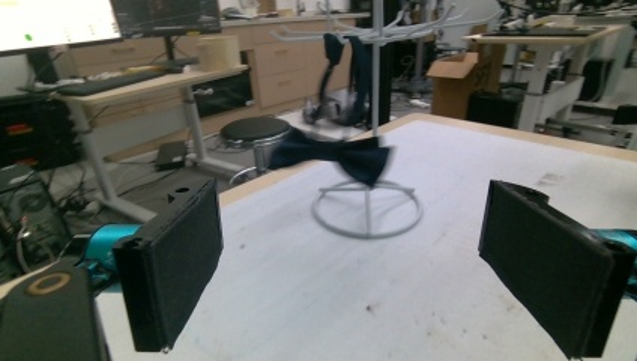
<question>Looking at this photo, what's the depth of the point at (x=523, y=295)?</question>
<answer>The point at (x=523, y=295) sits about 0.08 m away.</answer>
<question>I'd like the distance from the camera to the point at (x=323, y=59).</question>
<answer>Roughly 3.28 m.</answer>
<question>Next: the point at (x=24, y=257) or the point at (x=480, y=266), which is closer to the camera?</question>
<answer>The closer one is the point at (x=480, y=266).</answer>
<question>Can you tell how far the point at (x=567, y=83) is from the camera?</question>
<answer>It's 2.02 m away.</answer>
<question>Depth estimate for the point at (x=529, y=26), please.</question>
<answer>Depth: 2.07 m.</answer>
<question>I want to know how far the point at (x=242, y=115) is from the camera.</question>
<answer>It's 2.91 m away.</answer>
